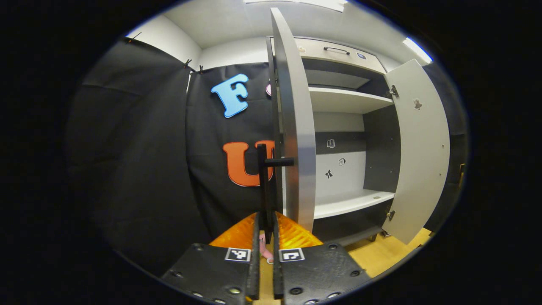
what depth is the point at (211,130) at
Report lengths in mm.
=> 772 mm
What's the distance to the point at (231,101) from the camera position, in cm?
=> 76.5 cm
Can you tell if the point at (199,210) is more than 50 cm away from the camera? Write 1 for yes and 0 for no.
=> 1
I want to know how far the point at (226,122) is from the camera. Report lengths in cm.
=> 77.0 cm
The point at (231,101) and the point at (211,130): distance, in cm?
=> 23.9 cm
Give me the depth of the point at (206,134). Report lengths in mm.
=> 771 mm
